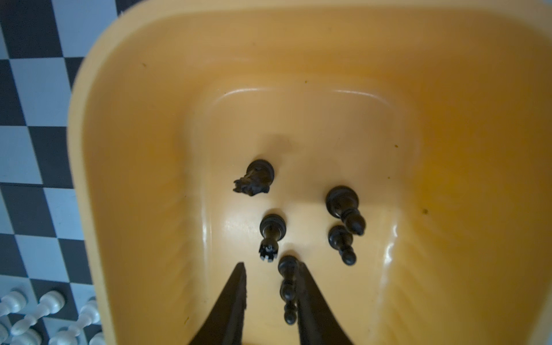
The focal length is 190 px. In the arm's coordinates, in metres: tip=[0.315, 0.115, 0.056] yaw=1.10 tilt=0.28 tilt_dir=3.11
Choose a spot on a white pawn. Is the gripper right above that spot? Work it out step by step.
White pawn: pixel (52, 301)
Going straight down, the gripper lands at: (269, 254)
Error right in the picture ≈ -0.163 m
Error up in the picture ≈ -0.055 m
Picture right, in the arm's axes = (cos(yaw), sin(yaw)) = (cos(1.10), sin(1.10)) = (0.454, 0.891)
Picture up, in the arm's axes = (-sin(yaw), cos(yaw)) = (-0.891, 0.454)
Move = error right × picture right + error up × picture up = -0.163 × (0.454, 0.891) + (-0.055) × (-0.891, 0.454) = (-0.025, -0.170) m
New position = tip + move = (0.315, 0.115) + (-0.025, -0.170) = (0.290, -0.055) m
Distance to move = √((-0.025)² + (-0.170)²) = 0.172 m
Lined up (within 0.02 m)? 0.172 ≥ 0.02, so no
